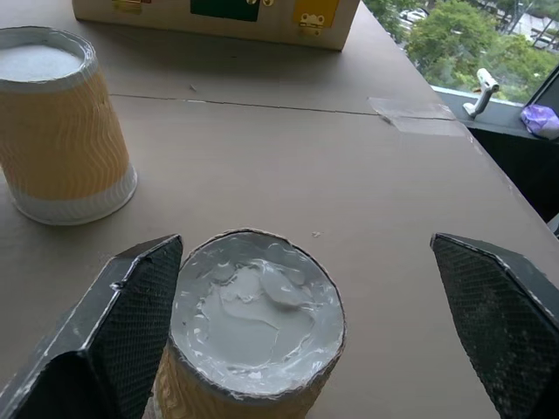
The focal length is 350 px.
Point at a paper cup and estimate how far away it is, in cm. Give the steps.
Location: (68, 170)
Edges: (20, 27), (86, 222)
Size in the image = sqrt((86 - 20)^2 + (222 - 27)^2) = 206 px
True size: about 10.5 cm
Depth = focal length * true size / size in the image = 350 * 10.5 / 206 = 17.8 cm
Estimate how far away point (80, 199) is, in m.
0.195
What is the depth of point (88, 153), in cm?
18.2
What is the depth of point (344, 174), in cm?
26.9
